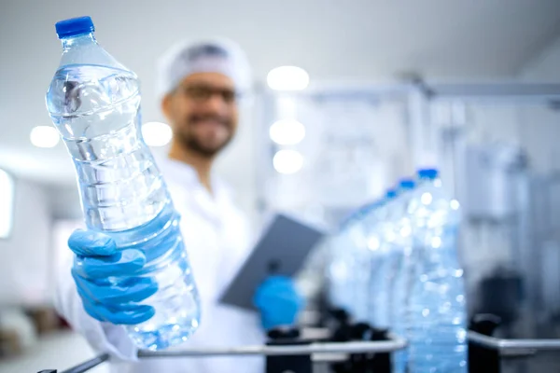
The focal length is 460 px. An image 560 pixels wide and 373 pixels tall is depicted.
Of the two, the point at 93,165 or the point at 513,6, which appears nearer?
the point at 93,165

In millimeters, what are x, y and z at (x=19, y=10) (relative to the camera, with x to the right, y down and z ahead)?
(-400, -269, 702)

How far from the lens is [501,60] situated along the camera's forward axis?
1.31m

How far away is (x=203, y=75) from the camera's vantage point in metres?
1.64

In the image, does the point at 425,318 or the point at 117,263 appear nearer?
the point at 117,263

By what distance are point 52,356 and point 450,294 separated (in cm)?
78

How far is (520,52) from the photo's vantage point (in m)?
1.25

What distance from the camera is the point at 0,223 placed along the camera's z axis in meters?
0.66

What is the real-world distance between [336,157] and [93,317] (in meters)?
2.24

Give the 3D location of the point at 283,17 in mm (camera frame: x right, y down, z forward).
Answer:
(9, -477, 1290)

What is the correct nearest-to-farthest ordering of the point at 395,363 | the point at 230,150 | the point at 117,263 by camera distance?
the point at 117,263
the point at 395,363
the point at 230,150

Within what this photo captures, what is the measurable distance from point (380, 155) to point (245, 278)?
1.78 m

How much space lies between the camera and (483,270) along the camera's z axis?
2.54 meters

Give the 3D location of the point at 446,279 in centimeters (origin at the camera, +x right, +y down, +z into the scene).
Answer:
(37, 21, 102)

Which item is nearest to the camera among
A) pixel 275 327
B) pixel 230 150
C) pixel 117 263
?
pixel 117 263

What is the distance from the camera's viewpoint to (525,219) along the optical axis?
91.0 inches

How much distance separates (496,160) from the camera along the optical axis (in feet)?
8.63

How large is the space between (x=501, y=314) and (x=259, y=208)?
3.75 ft

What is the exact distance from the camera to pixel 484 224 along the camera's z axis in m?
2.60

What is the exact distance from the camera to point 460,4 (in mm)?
971

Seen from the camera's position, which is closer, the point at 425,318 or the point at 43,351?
the point at 43,351

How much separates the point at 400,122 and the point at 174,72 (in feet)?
5.25

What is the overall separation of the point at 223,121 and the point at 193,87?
16 centimetres
